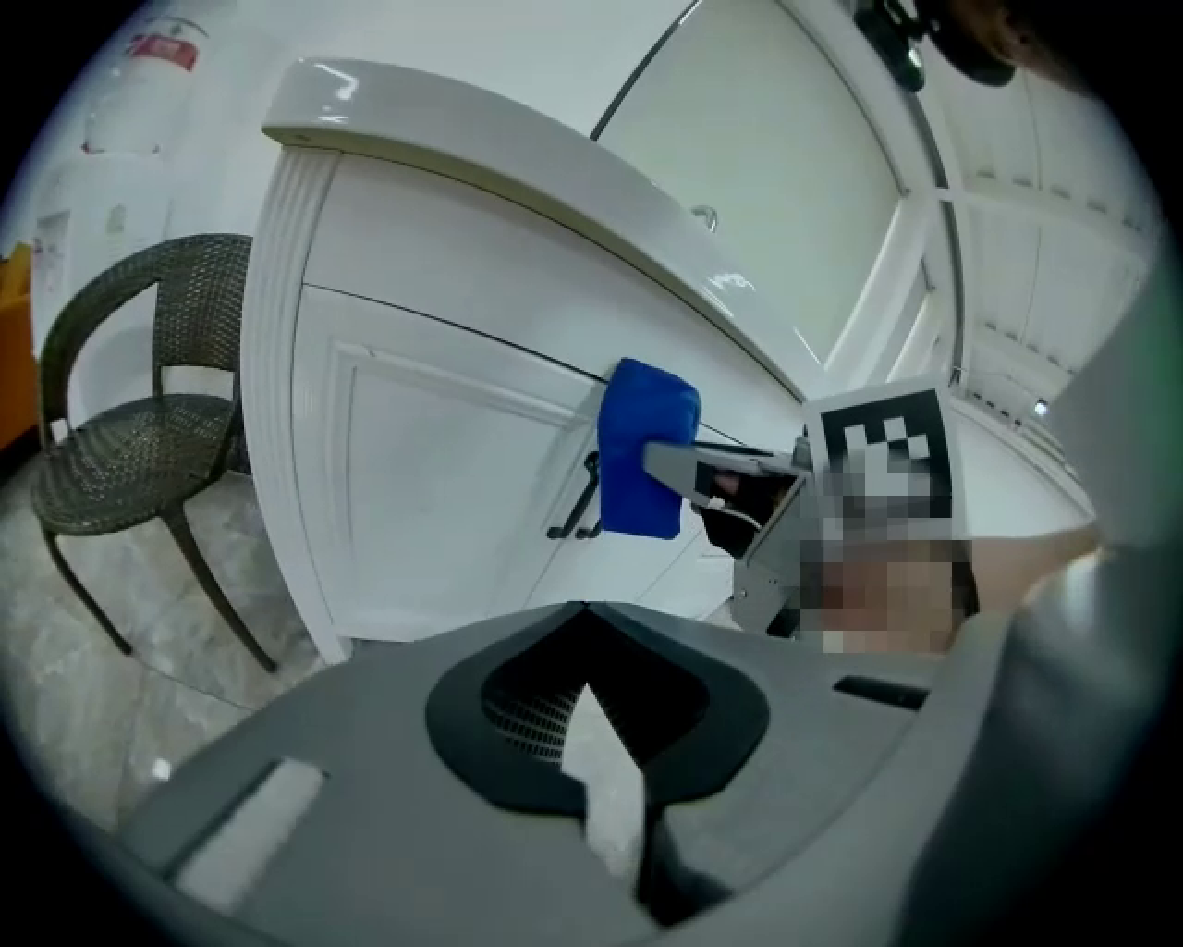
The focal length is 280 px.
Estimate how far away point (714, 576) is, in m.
0.601
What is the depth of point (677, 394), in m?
0.210
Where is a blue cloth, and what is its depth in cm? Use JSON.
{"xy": [647, 402], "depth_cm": 21.4}
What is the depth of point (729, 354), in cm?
26.1
